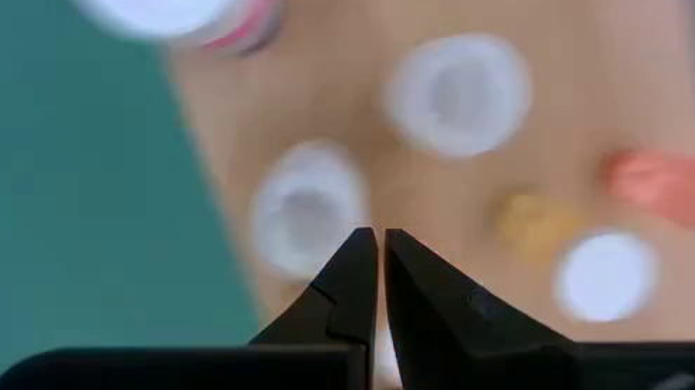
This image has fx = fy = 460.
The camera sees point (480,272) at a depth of 19cm.
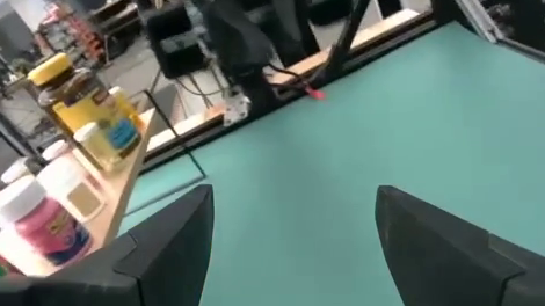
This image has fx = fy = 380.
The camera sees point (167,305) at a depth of 7cm.
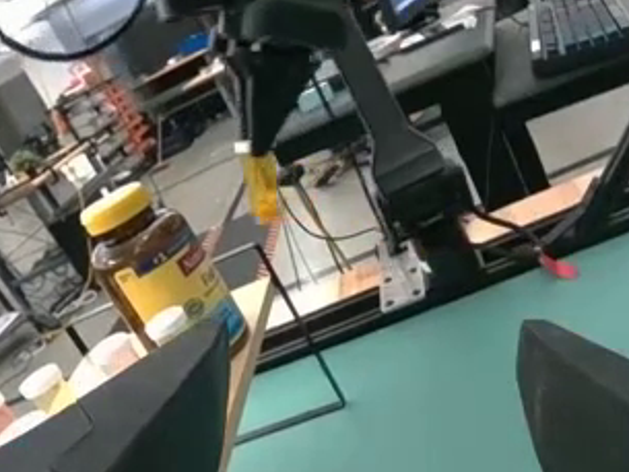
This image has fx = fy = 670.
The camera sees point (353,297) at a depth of 77cm.
